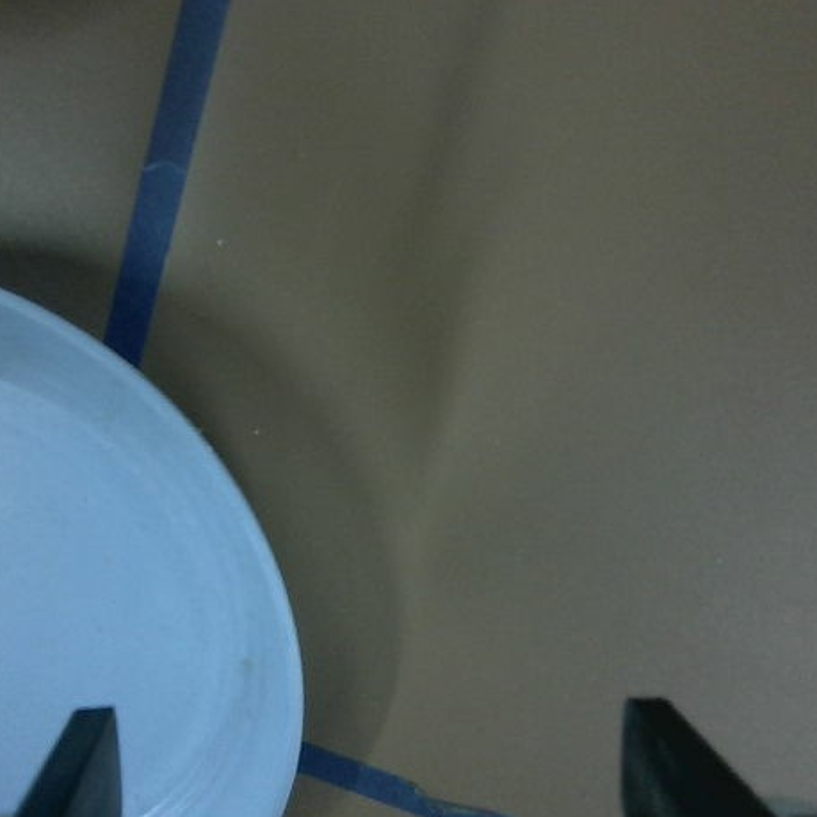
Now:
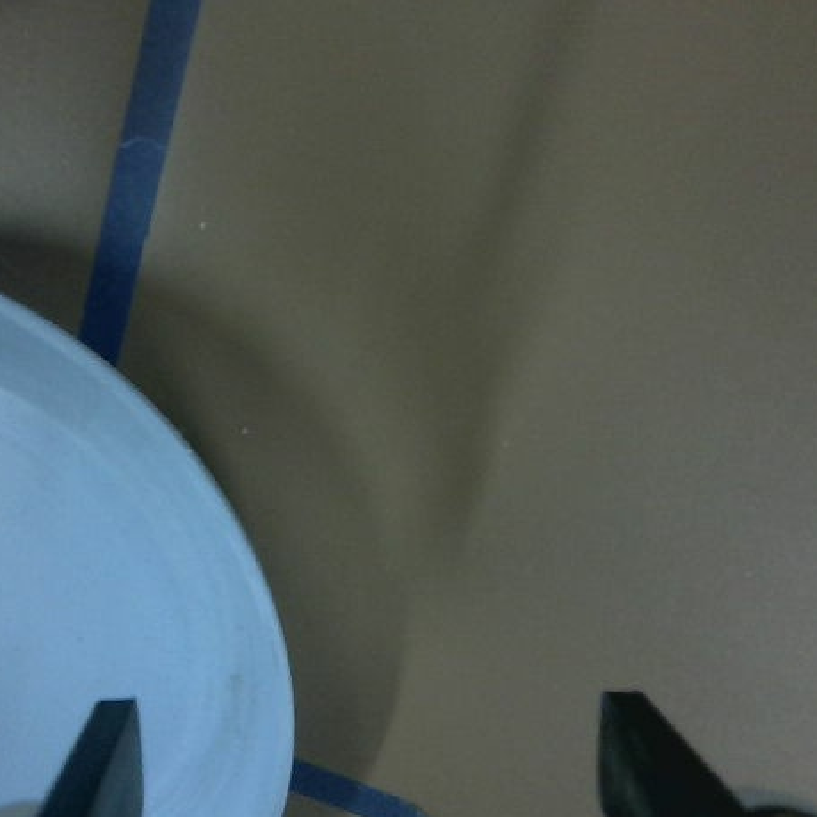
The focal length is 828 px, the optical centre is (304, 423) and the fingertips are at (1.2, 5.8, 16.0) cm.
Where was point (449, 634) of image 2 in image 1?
[445, 619]
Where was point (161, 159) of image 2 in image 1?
[181, 181]
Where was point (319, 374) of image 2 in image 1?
[326, 378]
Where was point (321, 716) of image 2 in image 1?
[326, 699]
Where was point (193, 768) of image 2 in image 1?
[204, 750]
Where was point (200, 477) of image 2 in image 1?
[218, 473]
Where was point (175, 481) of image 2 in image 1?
[194, 477]
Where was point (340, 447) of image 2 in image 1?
[345, 445]
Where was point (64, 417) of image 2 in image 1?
[91, 418]
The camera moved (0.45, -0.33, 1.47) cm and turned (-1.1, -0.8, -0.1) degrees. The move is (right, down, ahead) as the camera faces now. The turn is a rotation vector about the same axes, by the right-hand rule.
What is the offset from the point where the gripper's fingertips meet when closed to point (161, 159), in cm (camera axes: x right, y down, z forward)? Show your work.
Same point in image 1: (181, 181)
Lens distortion: small
Corrected for the turn = (181, 181) rotated by (1.1, 0.8, 0.1) degrees = (193, 164)
Disparity in x = 193 - 161 = 32 px
Pixels from centre = 193 - 304 = -111 px
Depth = (focal length * move right - pixels from centre * move ahead) / disparity = (828 * 0.45 - (-111) * 1.47) / 32 = (372.6 - (-163.17)) / 32 = 535.77 / 32 = 16.7 cm
Right of the camera = (x - centre x) * depth / focal length = (161 - 304) * 16.7 / 828 = -2.9 cm
Down from the camera = (y - centre y) * depth / focal length = (159 - 423) * 16.7 / 828 = -5.3 cm
From the fingertips = (right, down, depth) - fingertips = (-2.9, -5.3, 16.7) - (1.2, 5.8, 16.0) = (-4.1, -11.1, 0.7) cm
Between the fingers? no
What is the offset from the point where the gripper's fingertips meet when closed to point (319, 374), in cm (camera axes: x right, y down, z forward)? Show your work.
Same point in image 1: (326, 378)
Lens distortion: small
Corrected for the turn = (326, 378) rotated by (1.1, 0.8, 0.1) degrees = (338, 362)
Disparity in x = 338 - 319 = 19 px
Pixels from centre = 338 - 304 = 34 px
Depth = (focal length * move right - pixels from centre * move ahead) / disparity = (828 * 0.45 - 34 * 1.47) / 19 = (372.6 - 49.98) / 19 = 322.62 / 19 = 17.0 cm
Right of the camera = (x - centre x) * depth / focal length = (319 - 304) * 17.0 / 828 = 0.3 cm
Down from the camera = (y - centre y) * depth / focal length = (374 - 423) * 17.0 / 828 = -1.0 cm
From the fingertips = (right, down, depth) - fingertips = (0.3, -1.0, 17.0) - (1.2, 5.8, 16.0) = (-0.9, -6.8, 1.0) cm
Between the fingers? no
